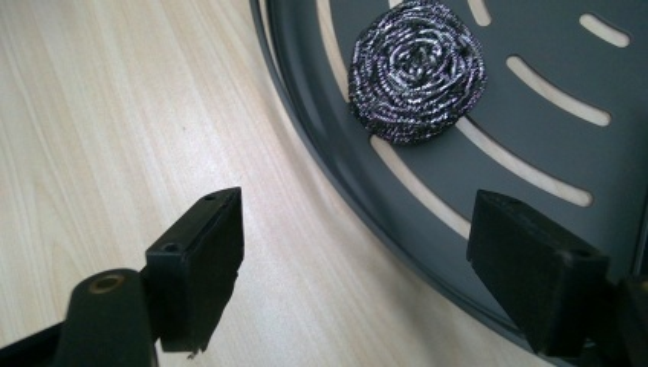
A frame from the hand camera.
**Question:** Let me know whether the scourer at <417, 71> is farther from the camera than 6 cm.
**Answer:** yes

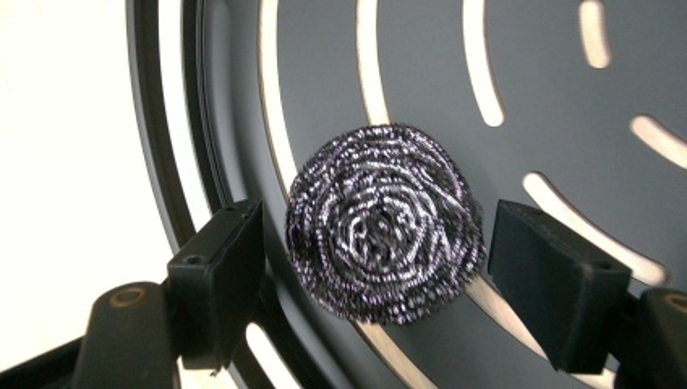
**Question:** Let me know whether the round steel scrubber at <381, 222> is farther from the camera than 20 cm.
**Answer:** no

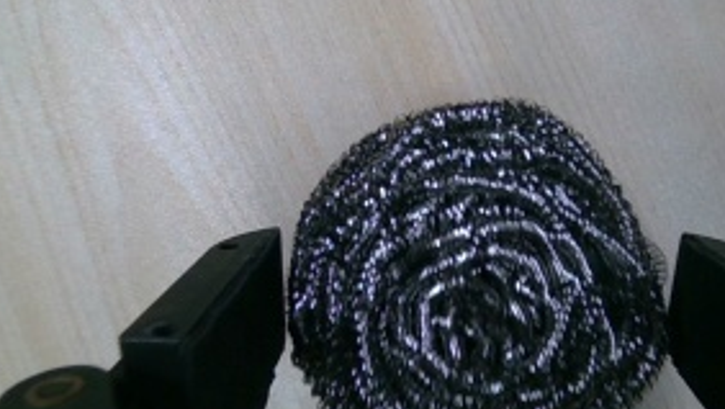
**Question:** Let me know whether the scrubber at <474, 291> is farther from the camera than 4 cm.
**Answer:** yes

